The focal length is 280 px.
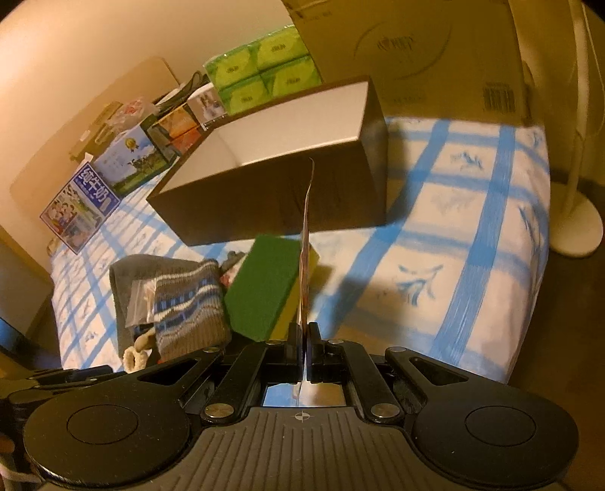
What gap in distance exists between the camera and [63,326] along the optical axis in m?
0.533

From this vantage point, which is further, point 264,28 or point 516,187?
point 264,28

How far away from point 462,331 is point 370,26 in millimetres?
477

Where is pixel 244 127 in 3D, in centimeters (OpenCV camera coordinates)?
(-11.6, -27.1, 52.8)

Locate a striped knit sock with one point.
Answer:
[189,313]

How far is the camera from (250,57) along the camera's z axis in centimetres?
52.0

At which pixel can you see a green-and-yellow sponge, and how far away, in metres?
[261,287], 0.281 metres

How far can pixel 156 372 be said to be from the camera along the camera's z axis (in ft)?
0.233

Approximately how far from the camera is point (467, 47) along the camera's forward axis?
0.282 meters

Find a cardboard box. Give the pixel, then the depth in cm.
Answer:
[416,49], 34.0 cm

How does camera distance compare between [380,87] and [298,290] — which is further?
[380,87]

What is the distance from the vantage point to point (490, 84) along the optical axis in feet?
1.020

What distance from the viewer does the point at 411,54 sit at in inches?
13.98

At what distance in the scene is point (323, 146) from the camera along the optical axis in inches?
10.30

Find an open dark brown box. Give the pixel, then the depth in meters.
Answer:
(280,189), 0.320 meters

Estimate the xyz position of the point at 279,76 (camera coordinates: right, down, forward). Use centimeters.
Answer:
(-5.0, -41.5, 54.3)

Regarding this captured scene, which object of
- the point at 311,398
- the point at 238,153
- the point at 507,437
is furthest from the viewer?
the point at 238,153

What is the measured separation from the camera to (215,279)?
12.58 inches

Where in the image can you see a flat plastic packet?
(306, 241)

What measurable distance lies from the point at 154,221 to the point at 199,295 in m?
0.435

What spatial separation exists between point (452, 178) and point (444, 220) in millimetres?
82

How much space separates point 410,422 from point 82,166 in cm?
117.1
